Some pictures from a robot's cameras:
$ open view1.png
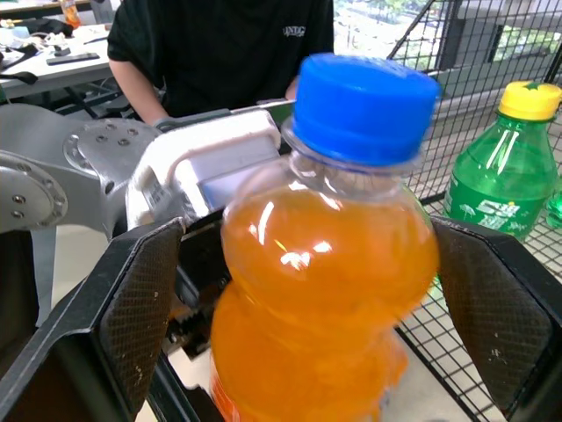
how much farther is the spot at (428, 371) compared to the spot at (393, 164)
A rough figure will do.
0.15 m.
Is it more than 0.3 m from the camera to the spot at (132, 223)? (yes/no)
No.
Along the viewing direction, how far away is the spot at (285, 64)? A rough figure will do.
0.88 m.
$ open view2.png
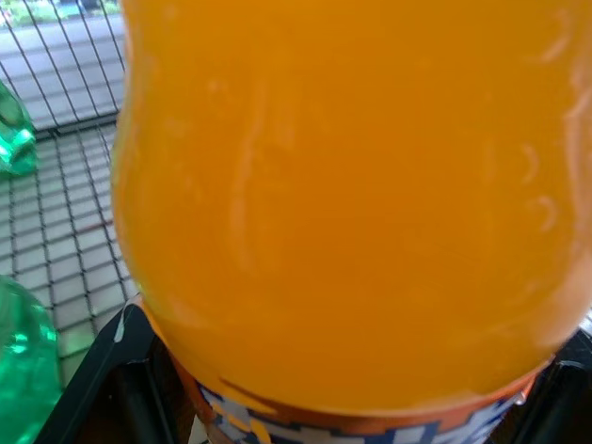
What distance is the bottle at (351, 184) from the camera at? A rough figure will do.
0.04 m.
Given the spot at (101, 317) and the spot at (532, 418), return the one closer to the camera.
The spot at (532, 418).
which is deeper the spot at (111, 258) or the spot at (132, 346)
The spot at (111, 258).
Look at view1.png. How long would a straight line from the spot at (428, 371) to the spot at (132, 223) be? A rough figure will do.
0.21 m.
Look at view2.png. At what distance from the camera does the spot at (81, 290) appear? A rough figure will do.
0.15 m.
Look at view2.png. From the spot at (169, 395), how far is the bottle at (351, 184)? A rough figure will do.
0.06 m.
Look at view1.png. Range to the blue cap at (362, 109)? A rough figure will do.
0.06 m.
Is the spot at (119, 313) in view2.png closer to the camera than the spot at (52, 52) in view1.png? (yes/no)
Yes.
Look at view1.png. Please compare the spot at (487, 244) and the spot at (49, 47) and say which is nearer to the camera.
The spot at (487, 244).
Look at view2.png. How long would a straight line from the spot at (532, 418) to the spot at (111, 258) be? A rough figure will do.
0.16 m.
